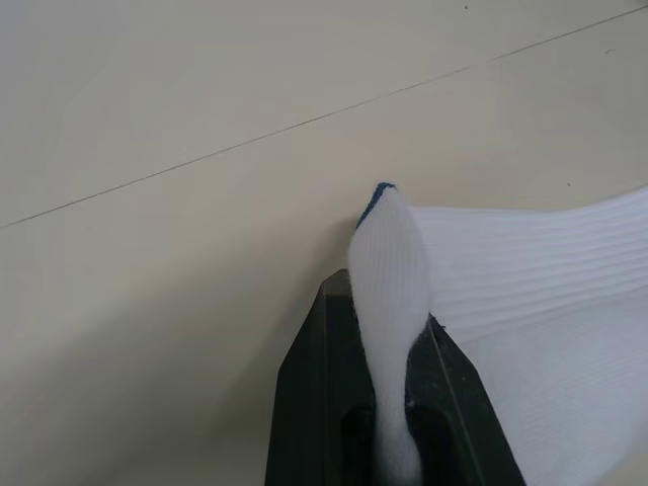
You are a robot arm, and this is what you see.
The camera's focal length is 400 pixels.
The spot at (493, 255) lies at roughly 0.103 m from the camera.
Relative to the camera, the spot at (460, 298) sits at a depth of 0.094 m.
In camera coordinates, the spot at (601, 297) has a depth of 0.109 m.
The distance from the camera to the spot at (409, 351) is 0.063 m.
